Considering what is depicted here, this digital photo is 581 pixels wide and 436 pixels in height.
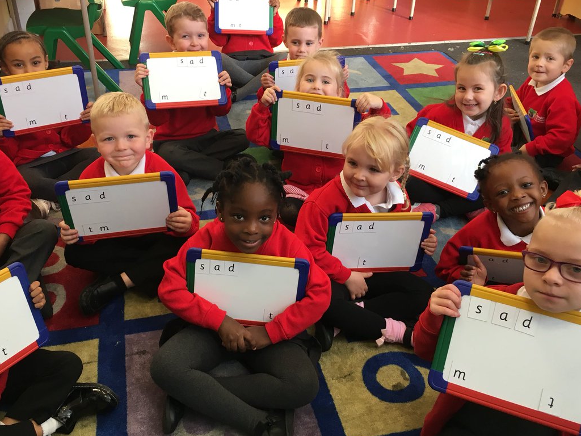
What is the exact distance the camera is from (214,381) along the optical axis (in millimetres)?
1644

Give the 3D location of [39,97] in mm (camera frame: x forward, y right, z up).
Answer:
(2497, -1144, 549)

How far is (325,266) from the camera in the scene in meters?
1.95

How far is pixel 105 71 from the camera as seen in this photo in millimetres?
4135

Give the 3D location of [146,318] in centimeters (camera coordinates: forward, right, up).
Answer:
(209, -54, -38)

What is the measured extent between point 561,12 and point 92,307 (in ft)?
18.0

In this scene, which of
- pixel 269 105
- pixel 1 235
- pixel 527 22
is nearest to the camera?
pixel 1 235

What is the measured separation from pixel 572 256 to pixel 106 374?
1.44m

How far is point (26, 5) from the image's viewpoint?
4.88 meters

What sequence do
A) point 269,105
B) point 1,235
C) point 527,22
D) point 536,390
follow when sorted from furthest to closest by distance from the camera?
point 527,22 → point 269,105 → point 1,235 → point 536,390

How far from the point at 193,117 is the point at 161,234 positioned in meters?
0.99

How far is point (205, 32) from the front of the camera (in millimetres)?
3067

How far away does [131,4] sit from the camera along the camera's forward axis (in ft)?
14.3

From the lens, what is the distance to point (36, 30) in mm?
3610

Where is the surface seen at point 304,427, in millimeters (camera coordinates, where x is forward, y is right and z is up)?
(1710, 42, -635)

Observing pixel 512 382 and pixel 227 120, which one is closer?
pixel 512 382

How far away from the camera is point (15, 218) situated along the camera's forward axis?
205cm

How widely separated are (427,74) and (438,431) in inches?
127

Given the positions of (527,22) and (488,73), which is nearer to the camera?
(488,73)

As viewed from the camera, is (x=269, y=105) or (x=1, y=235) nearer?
(x=1, y=235)

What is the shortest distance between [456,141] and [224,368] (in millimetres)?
1419

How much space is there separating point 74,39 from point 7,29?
111 centimetres

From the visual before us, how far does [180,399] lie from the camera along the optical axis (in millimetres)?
1637
